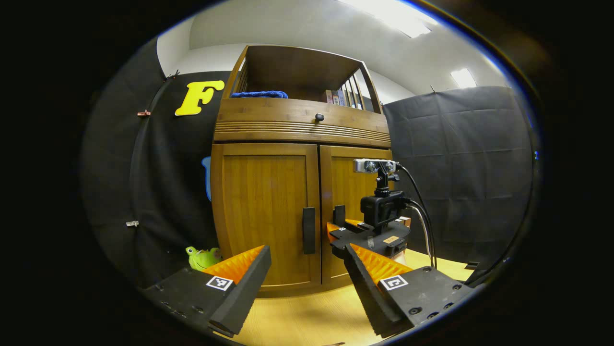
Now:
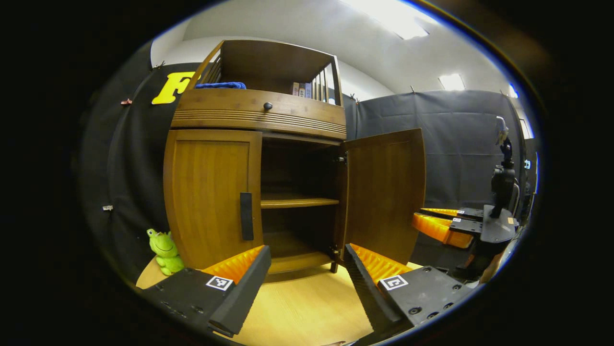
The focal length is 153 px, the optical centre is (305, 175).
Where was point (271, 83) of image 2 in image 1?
[300, 91]
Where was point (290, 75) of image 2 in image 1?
[320, 82]
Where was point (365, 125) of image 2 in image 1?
[392, 129]
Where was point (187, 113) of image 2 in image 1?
[231, 125]
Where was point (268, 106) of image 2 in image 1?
[320, 117]
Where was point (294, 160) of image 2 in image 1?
hidden
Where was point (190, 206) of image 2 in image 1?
[244, 224]
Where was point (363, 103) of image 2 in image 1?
[387, 106]
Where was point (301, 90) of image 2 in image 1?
[335, 97]
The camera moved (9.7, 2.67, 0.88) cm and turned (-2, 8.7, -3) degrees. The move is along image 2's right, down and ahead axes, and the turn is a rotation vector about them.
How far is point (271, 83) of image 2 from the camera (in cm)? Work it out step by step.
In image 1: (300, 91)
Lens distortion: too large to triangulate
Estimated depth ≈ 78.7 cm
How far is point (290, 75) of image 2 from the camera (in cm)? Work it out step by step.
In image 1: (320, 82)
Lens distortion: too large to triangulate
Estimated depth ≈ 75.5 cm
